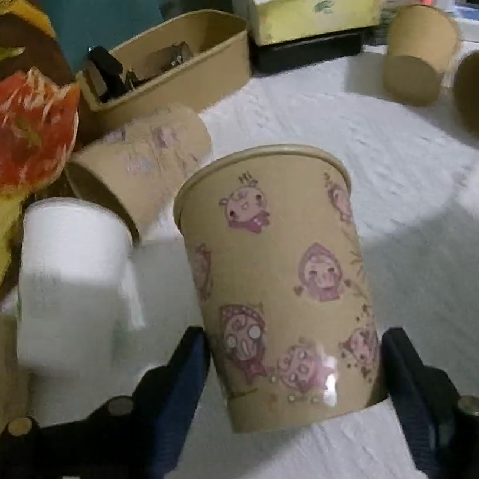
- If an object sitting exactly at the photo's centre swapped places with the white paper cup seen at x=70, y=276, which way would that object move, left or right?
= left
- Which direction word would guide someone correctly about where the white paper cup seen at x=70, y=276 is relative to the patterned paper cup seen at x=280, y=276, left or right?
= left
